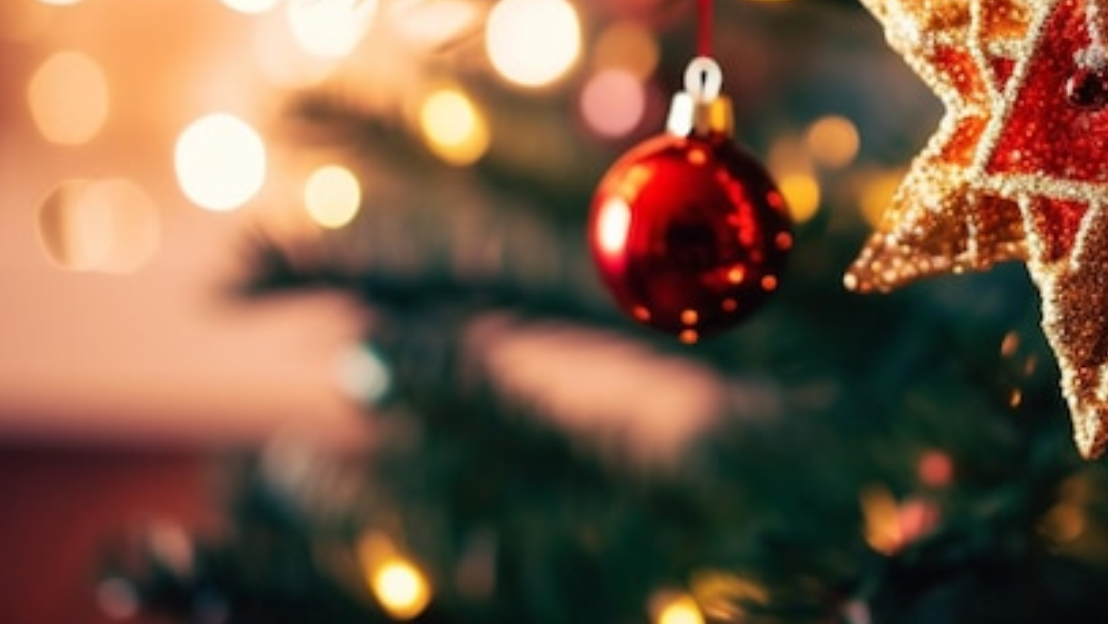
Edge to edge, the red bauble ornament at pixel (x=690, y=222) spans 3.9 cm.
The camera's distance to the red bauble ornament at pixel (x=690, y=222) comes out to 49.1 cm.
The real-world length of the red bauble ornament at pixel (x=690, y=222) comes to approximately 5.5 cm.
